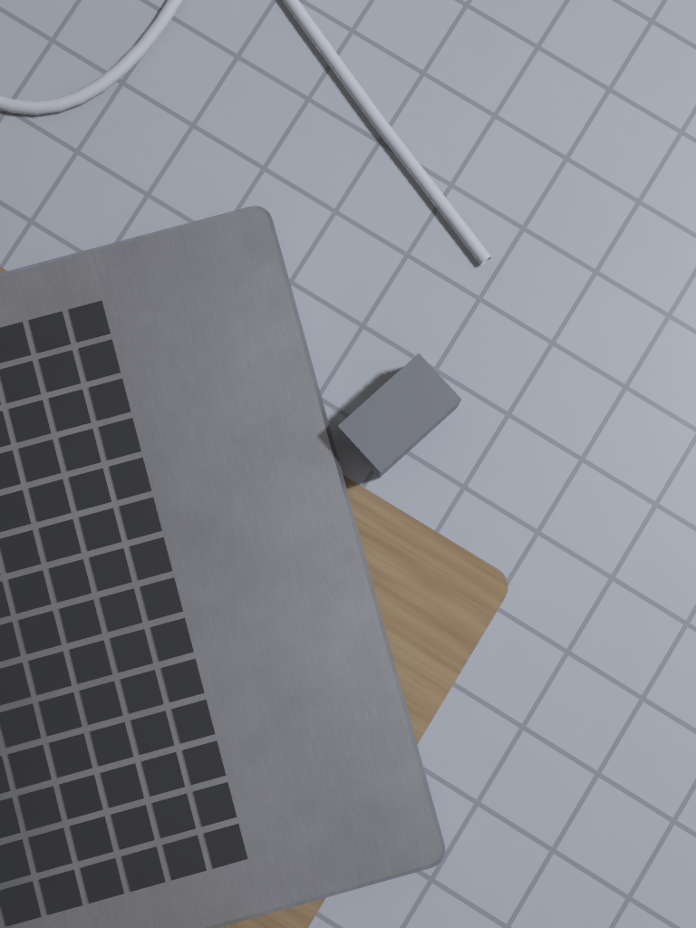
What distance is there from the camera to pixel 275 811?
0.658 metres

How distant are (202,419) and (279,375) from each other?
0.041 m

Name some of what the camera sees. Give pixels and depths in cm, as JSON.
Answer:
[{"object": "block", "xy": [399, 415], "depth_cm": 66.3}]

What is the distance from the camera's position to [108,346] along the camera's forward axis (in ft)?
2.229

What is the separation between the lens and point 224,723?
0.662 meters

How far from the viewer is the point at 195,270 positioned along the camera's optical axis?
0.684 m

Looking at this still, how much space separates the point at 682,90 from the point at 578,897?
383 millimetres

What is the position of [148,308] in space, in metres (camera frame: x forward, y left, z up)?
(0.682, 0.093, 0.072)

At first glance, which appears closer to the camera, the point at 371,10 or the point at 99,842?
the point at 99,842

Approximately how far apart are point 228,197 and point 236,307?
58 mm

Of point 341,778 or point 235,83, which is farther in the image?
point 235,83

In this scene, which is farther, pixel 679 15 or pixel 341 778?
pixel 679 15

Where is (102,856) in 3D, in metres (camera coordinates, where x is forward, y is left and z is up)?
(0.656, 0.109, -0.175)

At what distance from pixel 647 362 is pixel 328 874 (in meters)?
0.278

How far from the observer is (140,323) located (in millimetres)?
682

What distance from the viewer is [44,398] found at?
67.8 cm

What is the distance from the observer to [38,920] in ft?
2.142

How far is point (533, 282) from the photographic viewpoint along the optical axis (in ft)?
2.285
